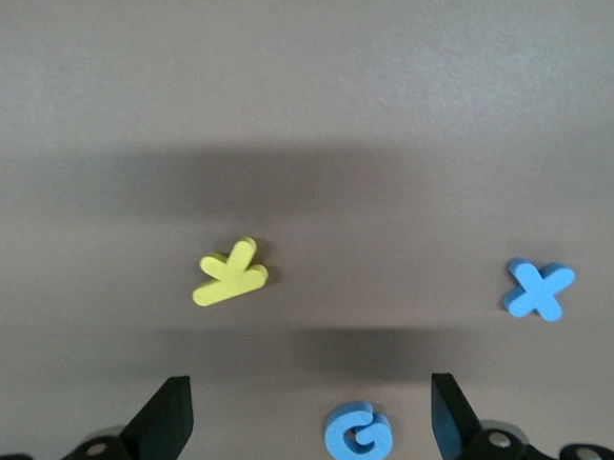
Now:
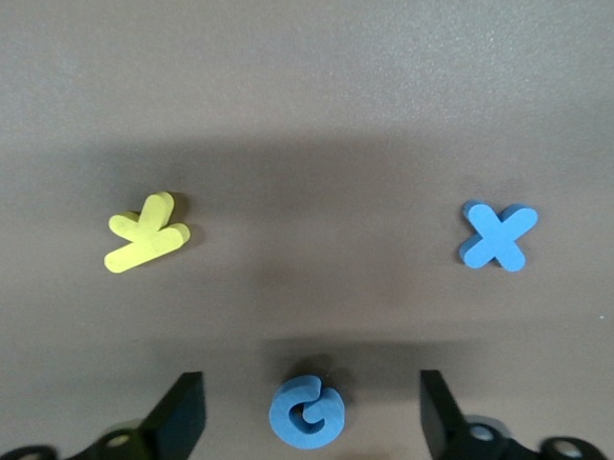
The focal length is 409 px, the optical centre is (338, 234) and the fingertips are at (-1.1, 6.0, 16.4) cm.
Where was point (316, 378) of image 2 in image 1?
[368, 404]
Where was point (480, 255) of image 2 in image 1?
[523, 305]
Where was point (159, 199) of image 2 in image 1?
[247, 245]
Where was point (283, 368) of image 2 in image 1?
[340, 394]
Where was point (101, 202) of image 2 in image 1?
[193, 243]
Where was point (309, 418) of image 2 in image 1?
[361, 440]
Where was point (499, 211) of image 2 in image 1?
[541, 267]
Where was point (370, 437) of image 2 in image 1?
[412, 458]
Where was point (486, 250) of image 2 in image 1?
[528, 301]
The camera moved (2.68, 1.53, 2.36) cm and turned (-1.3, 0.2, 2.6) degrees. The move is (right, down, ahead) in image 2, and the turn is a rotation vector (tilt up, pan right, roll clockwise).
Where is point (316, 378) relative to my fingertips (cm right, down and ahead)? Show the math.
Match in image 1: (368, 404)
Lens distortion: small
With the camera's turn undone = (368, 404) rotated by (1.3, -0.2, -2.6) degrees = (374, 392)
Shift in x = 374 - 316 = 58 px
Pixels from centre = 374 - 338 = 36 px
Depth = (focal length * move right - pixels from centre * move ahead) / shift = (409 * 2.68 - 36 * 2.36) / 58 = (1096.12 - 84.96) / 58 = 1011.16 / 58 = 17.4 cm
Right of the camera = (x - centre x) * depth / focal length = (316 - 338) * 17.4 / 409 = -0.9 cm
Down from the camera = (y - centre y) * depth / focal length = (378 - 234) * 17.4 / 409 = 6.1 cm
Offset = (right, down, depth) - fingertips = (-0.9, 6.1, 17.4) - (-1.1, 6.0, 16.4) = (0.2, 0.1, 1.0) cm
Would the fingertips close on that exact spot? maybe
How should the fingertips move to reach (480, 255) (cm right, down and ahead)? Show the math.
Match in image 1: (523, 305)
Lens distortion: small
With the camera's turn undone = (523, 305) rotated by (1.3, -0.2, -2.6) degrees = (523, 287)
Shift in x = 523 - 480 = 43 px
Pixels from centre = 523 - 338 = 185 px
Depth = (focal length * move right - pixels from centre * move ahead) / shift = (409 * 2.68 - 185 * 2.36) / 43 = (1096.12 - 436.6) / 43 = 659.52 / 43 = 15.3 cm
Right of the camera = (x - centre x) * depth / focal length = (480 - 338) * 15.3 / 409 = 5.3 cm
Down from the camera = (y - centre y) * depth / focal length = (255 - 234) * 15.3 / 409 = 0.8 cm
Offset = (right, down, depth) - fingertips = (5.3, 0.8, 15.3) - (-1.1, 6.0, 16.4) = (6.4, -5.2, -1.1) cm
Would the fingertips close on that exact spot? no
